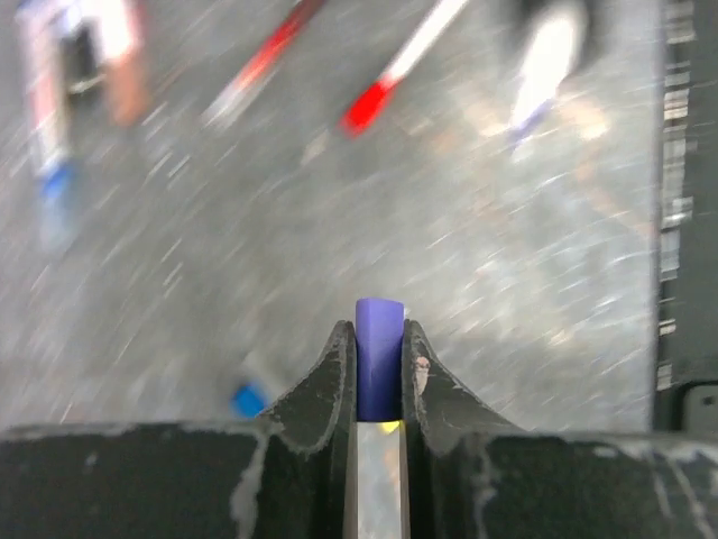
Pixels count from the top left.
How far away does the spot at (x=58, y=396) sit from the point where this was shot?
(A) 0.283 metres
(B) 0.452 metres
A
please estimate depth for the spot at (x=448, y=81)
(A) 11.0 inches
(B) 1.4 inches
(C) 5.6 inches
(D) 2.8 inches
A
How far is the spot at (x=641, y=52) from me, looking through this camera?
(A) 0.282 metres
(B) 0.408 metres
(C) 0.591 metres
A
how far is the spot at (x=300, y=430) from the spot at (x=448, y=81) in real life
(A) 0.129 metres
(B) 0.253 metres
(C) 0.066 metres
B
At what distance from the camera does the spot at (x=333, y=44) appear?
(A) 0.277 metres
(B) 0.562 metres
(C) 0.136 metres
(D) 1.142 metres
A
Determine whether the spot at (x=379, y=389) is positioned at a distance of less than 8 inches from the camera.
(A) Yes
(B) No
A
